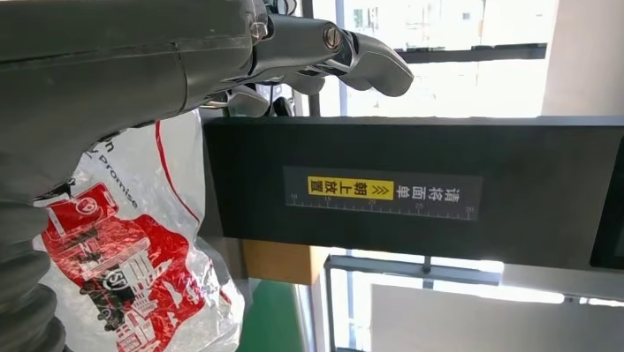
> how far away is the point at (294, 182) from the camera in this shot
Approximately 43.1 cm.
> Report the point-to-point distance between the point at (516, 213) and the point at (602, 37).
Approximately 256.7 cm.
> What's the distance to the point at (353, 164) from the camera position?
Approximately 40.2 cm.
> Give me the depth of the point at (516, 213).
Approximately 37.1 cm.
